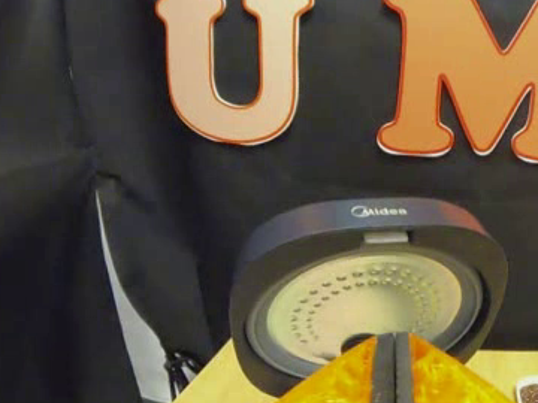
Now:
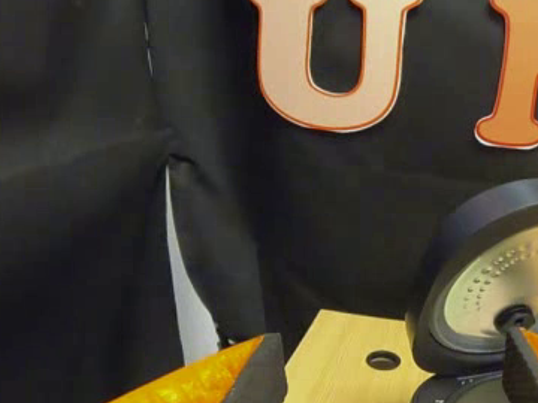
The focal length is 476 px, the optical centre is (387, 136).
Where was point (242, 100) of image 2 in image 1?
[162, 115]
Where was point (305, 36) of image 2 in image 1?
[207, 48]
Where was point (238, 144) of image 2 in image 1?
[167, 158]
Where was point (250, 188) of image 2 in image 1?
[177, 203]
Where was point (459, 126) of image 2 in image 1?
[363, 134]
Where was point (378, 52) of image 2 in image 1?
[275, 61]
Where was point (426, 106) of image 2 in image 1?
[330, 114]
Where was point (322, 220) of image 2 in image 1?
[240, 234]
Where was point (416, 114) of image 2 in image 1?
[319, 123]
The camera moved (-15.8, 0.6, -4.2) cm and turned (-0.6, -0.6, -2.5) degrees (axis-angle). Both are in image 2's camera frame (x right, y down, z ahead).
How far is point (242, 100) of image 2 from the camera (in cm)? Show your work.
Match in image 1: (162, 115)
Lens distortion: too large to triangulate
Estimated depth ≈ 96.9 cm
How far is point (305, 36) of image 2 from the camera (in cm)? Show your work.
Match in image 1: (207, 48)
Lens distortion: too large to triangulate
Estimated depth ≈ 86.4 cm
